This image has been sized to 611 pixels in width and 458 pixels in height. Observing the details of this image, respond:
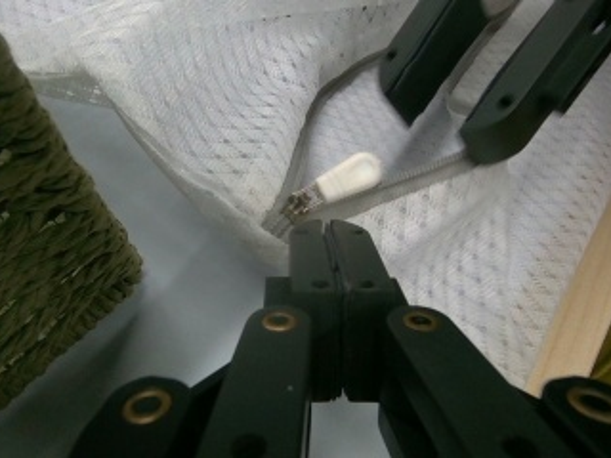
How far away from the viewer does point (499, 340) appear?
136 mm

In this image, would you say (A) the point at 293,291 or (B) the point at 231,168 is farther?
(B) the point at 231,168

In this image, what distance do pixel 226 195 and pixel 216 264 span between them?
1.11 inches

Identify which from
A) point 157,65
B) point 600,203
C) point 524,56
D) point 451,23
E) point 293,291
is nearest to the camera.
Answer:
point 293,291

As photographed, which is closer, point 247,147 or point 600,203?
point 247,147

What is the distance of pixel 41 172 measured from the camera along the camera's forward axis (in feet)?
0.22

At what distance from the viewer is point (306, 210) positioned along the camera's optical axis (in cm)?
12.6

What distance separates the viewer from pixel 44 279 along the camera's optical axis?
9.0 cm

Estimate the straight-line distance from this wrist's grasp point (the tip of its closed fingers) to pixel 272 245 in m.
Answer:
0.01

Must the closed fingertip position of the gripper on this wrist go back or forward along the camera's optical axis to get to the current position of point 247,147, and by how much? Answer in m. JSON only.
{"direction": "forward", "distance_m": 0.026}

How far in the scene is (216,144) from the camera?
137 mm

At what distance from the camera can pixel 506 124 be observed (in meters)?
0.10

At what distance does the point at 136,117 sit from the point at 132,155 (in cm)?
2.5

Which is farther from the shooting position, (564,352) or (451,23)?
(564,352)

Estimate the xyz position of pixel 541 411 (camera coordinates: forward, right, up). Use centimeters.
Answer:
(5.7, 3.2, -2.5)

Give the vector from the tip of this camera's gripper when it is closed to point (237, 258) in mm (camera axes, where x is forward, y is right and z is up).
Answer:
(23, -27, -2)

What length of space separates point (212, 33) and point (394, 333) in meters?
0.14

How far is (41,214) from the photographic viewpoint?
74mm

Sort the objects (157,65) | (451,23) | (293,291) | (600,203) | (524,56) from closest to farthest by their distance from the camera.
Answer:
(293,291) < (524,56) < (451,23) < (157,65) < (600,203)

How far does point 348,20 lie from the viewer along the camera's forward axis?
0.605 ft

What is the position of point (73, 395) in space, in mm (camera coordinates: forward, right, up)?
(113, -65, -47)

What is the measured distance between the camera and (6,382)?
3.92 inches

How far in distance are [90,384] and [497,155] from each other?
0.13 metres

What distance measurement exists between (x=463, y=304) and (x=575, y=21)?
83 millimetres

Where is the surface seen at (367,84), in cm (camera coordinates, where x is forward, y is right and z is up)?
(18.6, 2.7, 6.4)

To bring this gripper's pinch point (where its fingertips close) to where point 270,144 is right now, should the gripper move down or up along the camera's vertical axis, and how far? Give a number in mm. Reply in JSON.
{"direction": "up", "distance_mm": 37}

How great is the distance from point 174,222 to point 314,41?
96 mm
